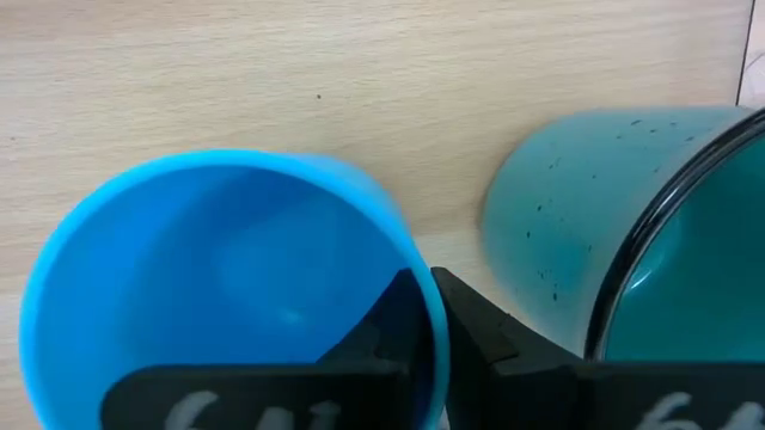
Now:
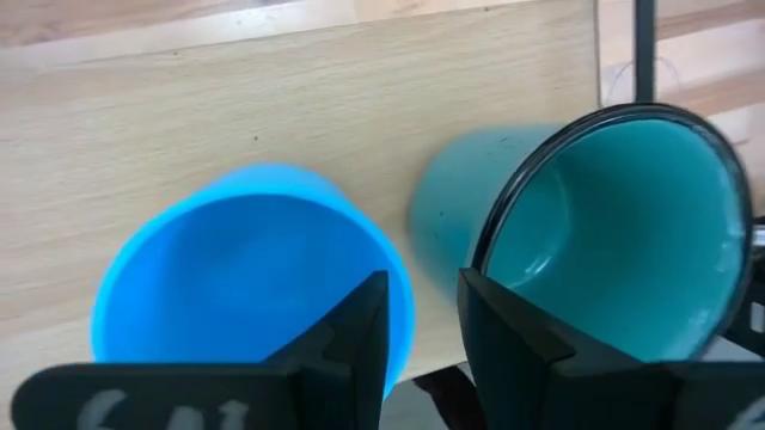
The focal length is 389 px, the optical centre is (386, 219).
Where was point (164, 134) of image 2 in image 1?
[216, 81]
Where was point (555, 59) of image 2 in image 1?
[692, 31]
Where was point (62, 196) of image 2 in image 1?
[101, 142]
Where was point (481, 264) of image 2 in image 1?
[616, 285]
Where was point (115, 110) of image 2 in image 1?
[164, 48]
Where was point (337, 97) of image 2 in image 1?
[418, 56]
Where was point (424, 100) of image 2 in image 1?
[521, 70]
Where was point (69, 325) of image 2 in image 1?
hidden
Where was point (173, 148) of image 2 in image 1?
[225, 99]
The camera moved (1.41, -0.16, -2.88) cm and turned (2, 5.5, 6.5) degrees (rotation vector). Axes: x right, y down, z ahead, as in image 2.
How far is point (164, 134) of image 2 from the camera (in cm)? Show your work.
Match in image 1: (216, 81)
Lens distortion: small
With the camera's turn undone = (216, 81) rotated by (-2, -5.5, -6.5) degrees = (157, 113)
Shift in y = 113 − 134 = -21 px
Pixels from centre = 113 − 219 = -106 px
Depth = (focal length × move down − pixels from centre × move ahead) ÷ shift = (389 × (-0.16) − (-106) × (-2.88)) ÷ (-21) = (-62.24 − 305.28) ÷ (-21) = -367.52 ÷ (-21) = 17.5 cm
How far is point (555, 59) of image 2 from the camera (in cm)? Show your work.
Match in image 1: (692, 31)
Lens distortion: small
With the camera's turn undone = (692, 31) rotated by (-2, -5.5, -6.5) degrees = (611, 30)
Shift in x = 611 − 555 = 56 px
Pixels from centre = 611 − 386 = 225 px
Depth = (focal length × move right − pixels from centre × move ahead) ÷ shift = (389 × 1.41 − 225 × (-2.88)) ÷ 56 = (548.49 − (-648)) ÷ 56 = 1196.49 ÷ 56 = 21.4 cm
